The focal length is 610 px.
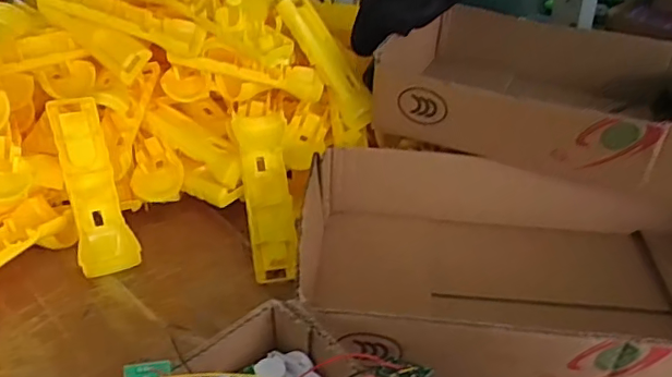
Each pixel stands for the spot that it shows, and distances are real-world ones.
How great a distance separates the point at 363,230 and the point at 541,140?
0.570 ft

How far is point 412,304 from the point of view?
521 mm

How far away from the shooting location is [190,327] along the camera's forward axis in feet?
1.651

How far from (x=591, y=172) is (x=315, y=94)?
29.0cm

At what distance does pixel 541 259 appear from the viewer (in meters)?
0.705

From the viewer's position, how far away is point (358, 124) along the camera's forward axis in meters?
0.640

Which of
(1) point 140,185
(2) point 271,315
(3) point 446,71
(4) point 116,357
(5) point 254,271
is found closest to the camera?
(2) point 271,315

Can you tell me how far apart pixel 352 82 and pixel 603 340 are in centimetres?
36.5

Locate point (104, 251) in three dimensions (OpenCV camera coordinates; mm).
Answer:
(-207, 56, 542)

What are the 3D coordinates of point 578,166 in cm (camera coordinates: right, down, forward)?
(21.0, -1.9, 52.4)

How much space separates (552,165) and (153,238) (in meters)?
0.384

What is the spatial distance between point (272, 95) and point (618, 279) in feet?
1.370

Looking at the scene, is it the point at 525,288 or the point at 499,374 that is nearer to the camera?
the point at 499,374

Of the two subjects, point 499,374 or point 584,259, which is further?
point 584,259

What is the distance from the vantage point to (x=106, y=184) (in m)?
0.558

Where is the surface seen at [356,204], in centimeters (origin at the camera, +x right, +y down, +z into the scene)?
(2.0, 1.6, 59.7)

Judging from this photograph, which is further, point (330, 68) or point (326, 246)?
point (330, 68)

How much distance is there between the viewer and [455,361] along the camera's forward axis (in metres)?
0.436

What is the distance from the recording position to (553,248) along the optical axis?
684mm

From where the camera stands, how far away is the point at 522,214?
1.900 feet

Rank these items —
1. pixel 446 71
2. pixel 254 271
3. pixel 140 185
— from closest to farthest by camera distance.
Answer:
pixel 254 271
pixel 140 185
pixel 446 71

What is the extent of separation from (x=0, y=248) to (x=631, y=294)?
1.911 ft

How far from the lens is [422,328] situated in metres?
0.411
